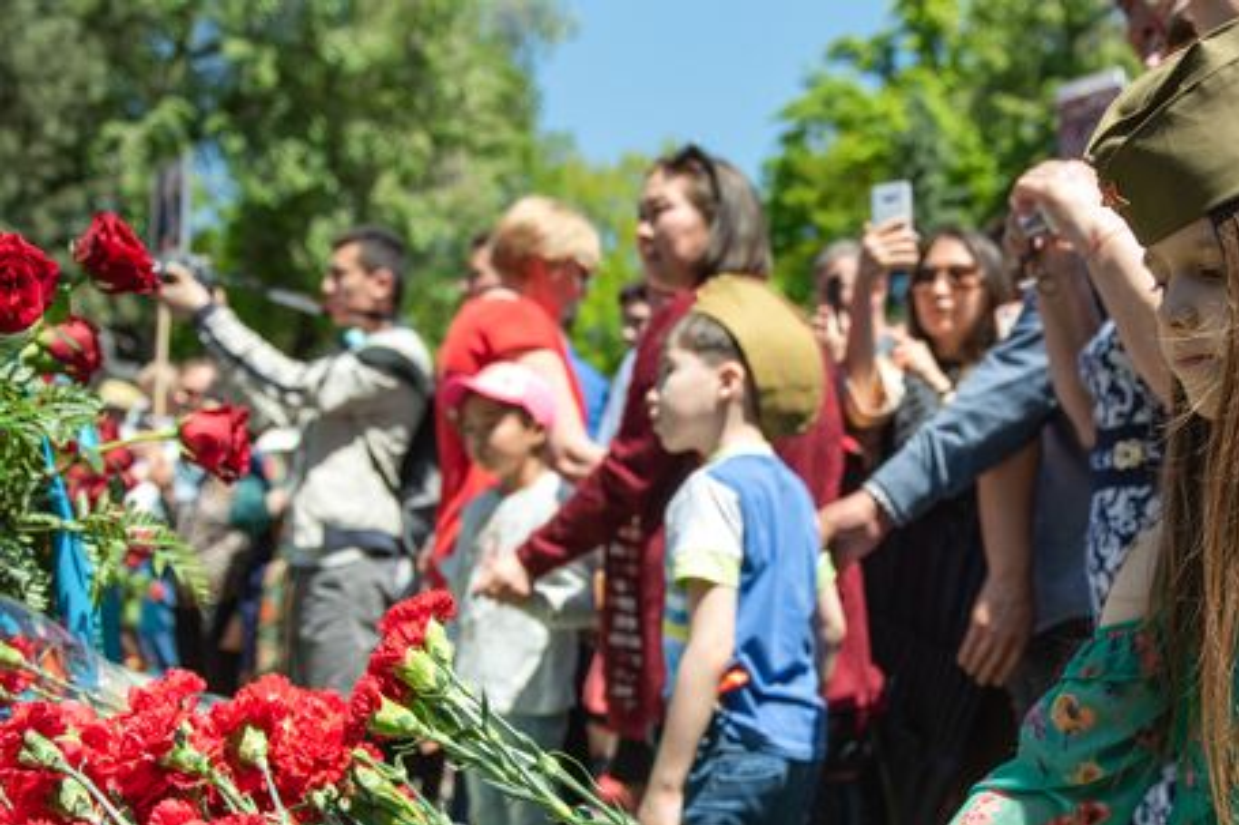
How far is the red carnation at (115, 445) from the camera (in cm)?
306.0
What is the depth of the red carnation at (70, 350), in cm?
280.7
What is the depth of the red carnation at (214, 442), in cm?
272.8
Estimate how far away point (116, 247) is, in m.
2.697
